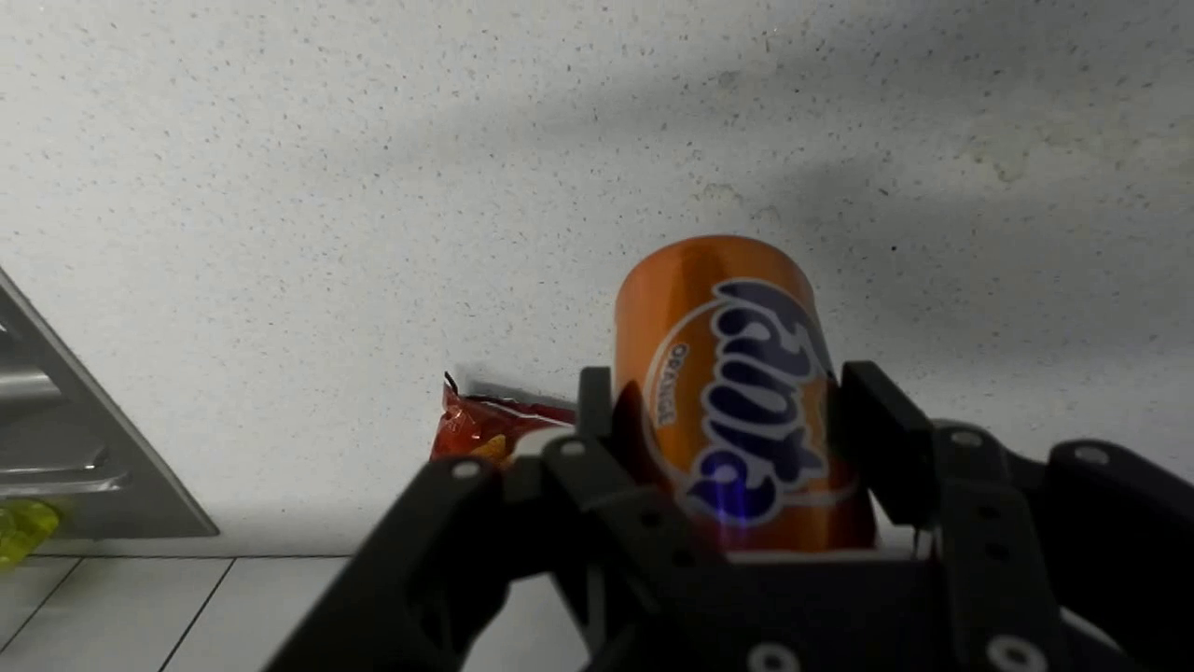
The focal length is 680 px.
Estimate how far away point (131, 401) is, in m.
0.572
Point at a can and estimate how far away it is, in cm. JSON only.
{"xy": [722, 374], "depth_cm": 13.4}
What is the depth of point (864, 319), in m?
0.410
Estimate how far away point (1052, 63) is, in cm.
31.0
